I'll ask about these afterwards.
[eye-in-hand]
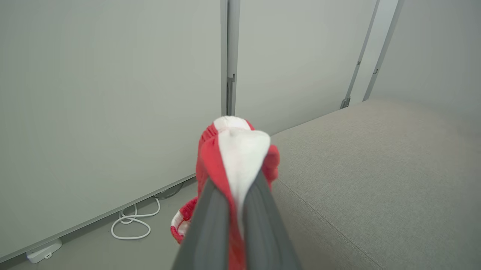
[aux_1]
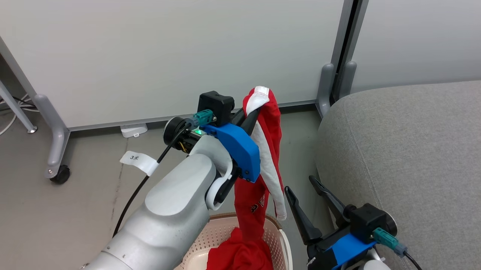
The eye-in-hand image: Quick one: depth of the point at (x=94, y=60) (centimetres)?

45.2 cm

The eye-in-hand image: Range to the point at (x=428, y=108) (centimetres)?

86.3 cm

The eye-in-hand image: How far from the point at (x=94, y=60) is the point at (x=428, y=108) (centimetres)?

135.8 cm

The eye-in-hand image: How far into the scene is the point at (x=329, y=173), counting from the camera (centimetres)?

44.7 cm

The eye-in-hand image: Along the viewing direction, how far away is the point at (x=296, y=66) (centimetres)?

91.4 cm

